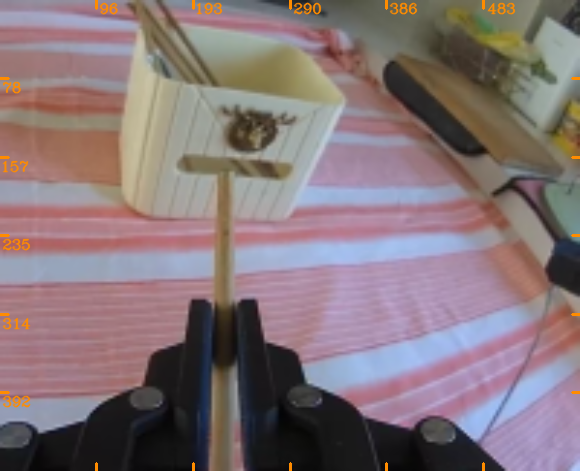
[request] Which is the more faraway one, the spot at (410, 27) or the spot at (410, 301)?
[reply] The spot at (410, 27).
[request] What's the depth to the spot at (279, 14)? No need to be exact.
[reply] Around 0.74 m.
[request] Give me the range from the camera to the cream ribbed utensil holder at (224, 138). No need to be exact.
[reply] Around 0.31 m.
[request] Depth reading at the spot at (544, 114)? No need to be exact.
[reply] Around 0.87 m.
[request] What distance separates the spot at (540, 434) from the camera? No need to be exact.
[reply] Around 0.32 m.
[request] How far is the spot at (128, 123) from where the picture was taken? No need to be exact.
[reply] Around 0.34 m.
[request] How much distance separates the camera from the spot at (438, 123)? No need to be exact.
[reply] Around 0.65 m.
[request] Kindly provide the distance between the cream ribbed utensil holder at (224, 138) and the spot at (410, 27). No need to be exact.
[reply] Around 0.88 m.
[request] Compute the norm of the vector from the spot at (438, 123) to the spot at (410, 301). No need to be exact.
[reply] Around 0.38 m.
